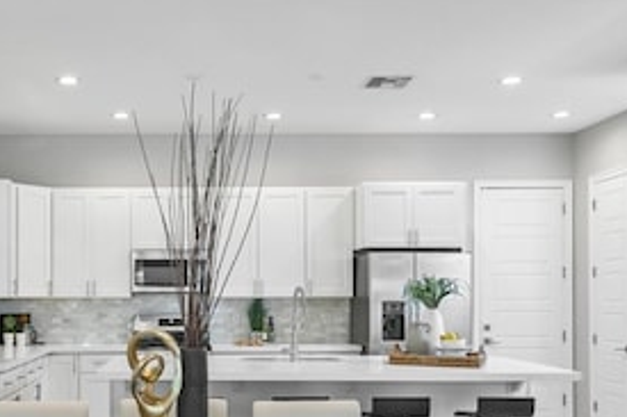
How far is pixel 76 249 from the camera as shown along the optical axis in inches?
278

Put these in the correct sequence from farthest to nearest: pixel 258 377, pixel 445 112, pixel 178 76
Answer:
pixel 445 112
pixel 178 76
pixel 258 377

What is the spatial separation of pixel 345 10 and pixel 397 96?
199cm

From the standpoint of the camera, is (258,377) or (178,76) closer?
(258,377)

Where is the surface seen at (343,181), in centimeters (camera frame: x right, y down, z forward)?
(24, -24, 773)

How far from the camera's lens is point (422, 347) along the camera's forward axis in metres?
5.18

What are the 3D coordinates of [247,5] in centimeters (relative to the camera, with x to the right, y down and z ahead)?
(-35, -102, 432)

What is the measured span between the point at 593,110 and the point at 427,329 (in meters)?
2.82

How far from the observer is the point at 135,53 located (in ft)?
16.5

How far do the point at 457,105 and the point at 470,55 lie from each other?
54.8 inches

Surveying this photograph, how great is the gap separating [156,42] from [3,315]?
3523 millimetres

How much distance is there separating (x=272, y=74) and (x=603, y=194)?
338cm

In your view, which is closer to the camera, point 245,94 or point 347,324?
point 245,94

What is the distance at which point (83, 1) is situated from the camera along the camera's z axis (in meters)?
4.12

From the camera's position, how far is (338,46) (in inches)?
200

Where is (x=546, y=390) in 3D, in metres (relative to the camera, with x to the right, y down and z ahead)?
(2.06, 1.66, 7.79)

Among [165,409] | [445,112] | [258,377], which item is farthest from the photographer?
[445,112]

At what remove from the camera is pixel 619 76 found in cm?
610

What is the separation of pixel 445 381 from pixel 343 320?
2.98 metres

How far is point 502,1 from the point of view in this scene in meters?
4.49

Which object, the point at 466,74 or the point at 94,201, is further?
the point at 94,201

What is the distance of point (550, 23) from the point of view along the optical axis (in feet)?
16.1

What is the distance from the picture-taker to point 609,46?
5.41m
